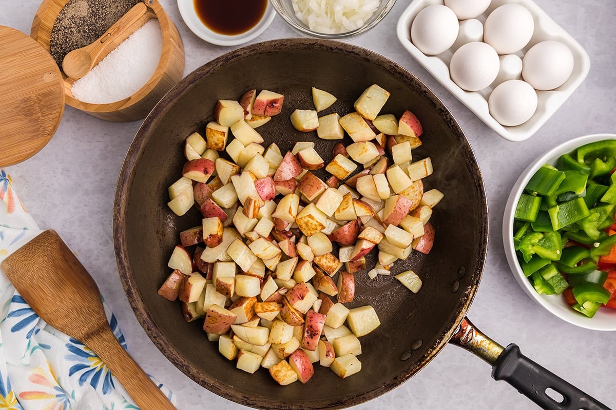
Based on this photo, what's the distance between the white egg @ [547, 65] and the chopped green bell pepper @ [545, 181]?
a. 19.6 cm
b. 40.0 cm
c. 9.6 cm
c.

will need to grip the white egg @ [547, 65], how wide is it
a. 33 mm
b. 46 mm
b.

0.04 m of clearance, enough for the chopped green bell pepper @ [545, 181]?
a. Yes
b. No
a.

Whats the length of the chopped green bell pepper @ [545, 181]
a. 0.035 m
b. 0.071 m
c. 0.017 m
a.

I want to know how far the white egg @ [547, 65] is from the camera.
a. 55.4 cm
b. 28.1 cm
a.

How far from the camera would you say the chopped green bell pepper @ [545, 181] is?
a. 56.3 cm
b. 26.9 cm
a.

